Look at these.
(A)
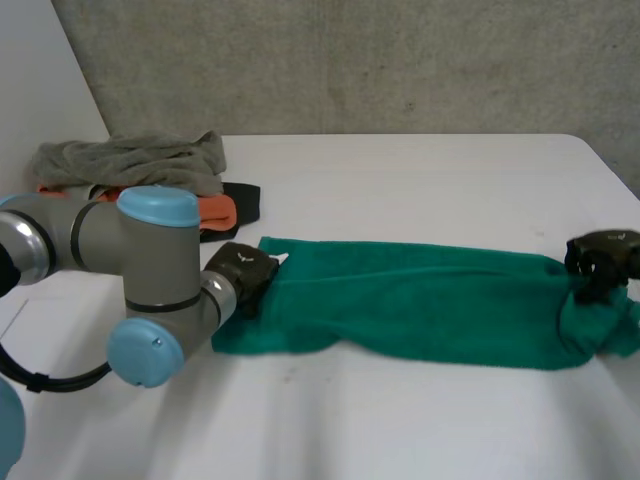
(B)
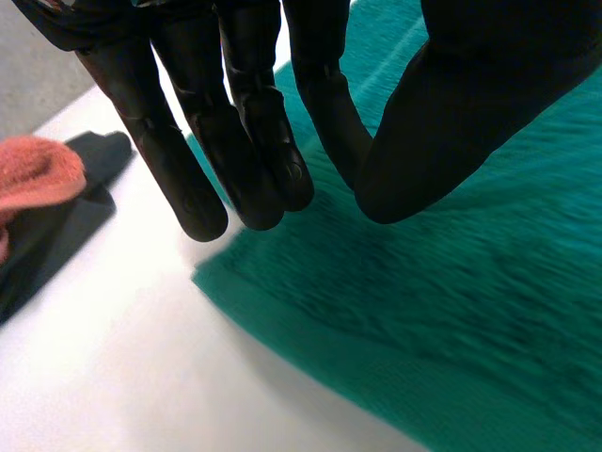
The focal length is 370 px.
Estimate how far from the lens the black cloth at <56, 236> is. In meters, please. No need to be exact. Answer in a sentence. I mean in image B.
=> The range from the camera to the black cloth at <56, 236> is 0.21 meters.
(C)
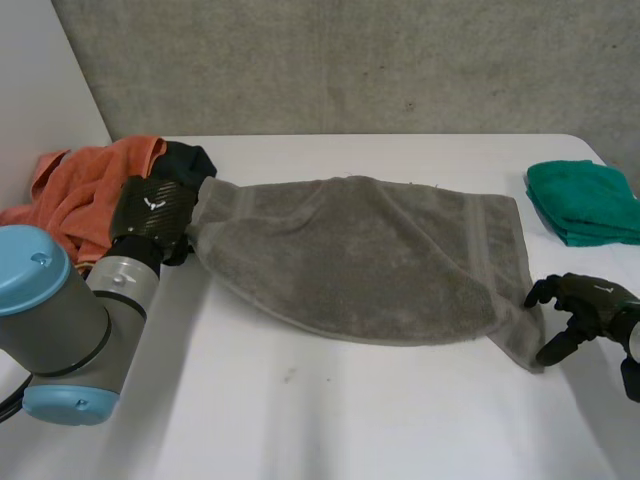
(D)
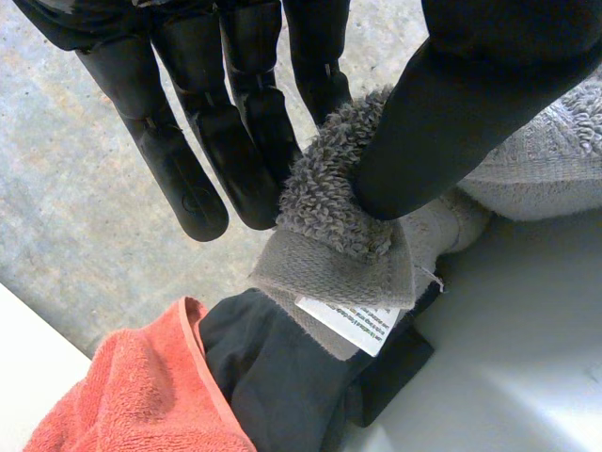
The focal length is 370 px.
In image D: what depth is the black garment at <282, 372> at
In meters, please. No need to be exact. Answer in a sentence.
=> The distance between the lens and the black garment at <282, 372> is 0.25 meters.
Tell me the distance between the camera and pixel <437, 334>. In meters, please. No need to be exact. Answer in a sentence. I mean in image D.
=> The photo places pixel <437, 334> at a depth of 0.26 meters.
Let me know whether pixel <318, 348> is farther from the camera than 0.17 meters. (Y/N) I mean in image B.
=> N
